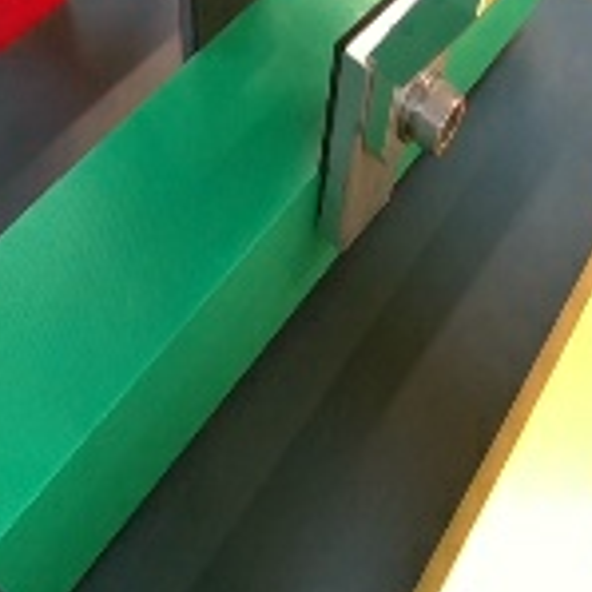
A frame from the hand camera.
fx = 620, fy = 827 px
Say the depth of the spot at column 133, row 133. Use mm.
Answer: ~126 mm
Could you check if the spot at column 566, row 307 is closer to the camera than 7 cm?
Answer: No
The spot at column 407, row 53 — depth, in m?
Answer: ~0.106 m
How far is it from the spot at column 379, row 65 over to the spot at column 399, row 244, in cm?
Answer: ~7.5 cm
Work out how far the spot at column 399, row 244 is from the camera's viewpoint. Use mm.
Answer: ~176 mm
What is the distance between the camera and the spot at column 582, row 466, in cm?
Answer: ~9.5 cm
